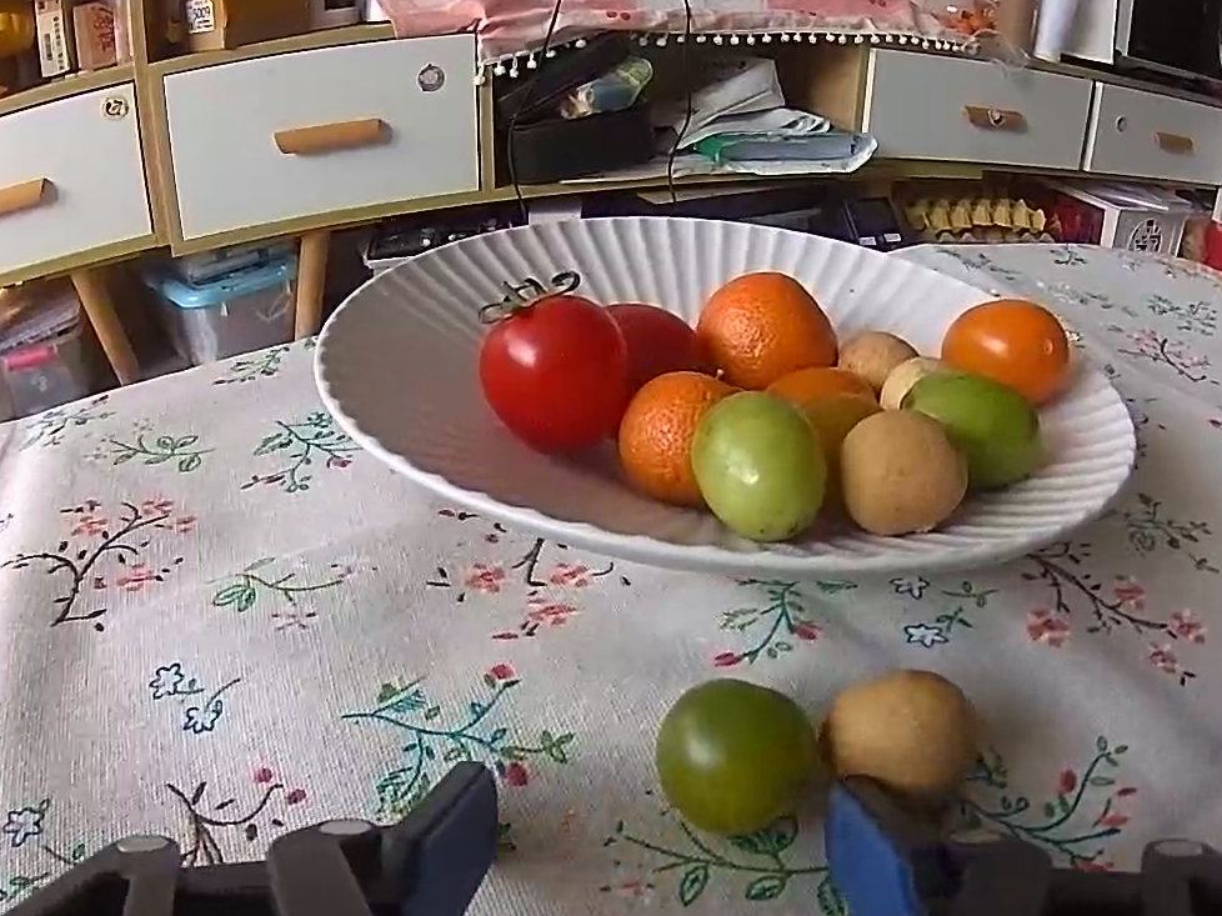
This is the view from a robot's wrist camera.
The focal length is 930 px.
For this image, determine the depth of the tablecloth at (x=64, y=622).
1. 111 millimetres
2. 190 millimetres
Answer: 2
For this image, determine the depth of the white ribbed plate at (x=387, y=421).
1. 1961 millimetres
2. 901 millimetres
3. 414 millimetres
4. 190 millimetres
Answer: 4
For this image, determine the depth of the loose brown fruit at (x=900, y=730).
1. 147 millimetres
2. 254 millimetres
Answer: 1
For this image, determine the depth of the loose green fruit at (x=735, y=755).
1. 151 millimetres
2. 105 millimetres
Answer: 1
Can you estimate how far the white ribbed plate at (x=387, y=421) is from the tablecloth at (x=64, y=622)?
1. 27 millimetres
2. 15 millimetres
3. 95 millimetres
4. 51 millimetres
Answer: 3
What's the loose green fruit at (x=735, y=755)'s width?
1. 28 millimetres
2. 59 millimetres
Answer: 1
